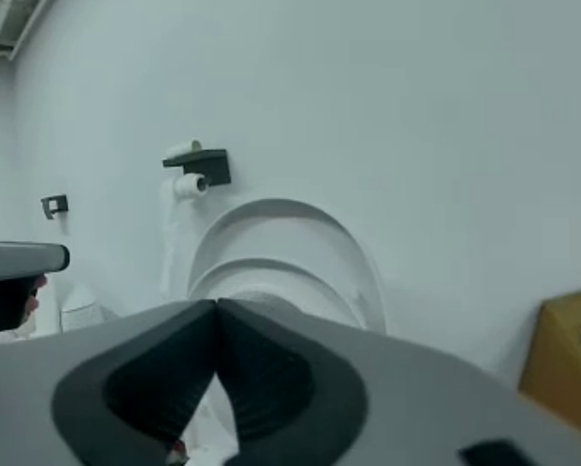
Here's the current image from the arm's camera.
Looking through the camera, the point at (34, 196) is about 127.1 cm away.
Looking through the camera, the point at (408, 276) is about 59.3 cm away.
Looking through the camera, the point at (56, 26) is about 80.6 cm away.
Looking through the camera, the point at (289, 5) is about 49.5 cm away.
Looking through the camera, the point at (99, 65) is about 74.9 cm away.
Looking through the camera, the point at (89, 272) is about 111.0 cm away.
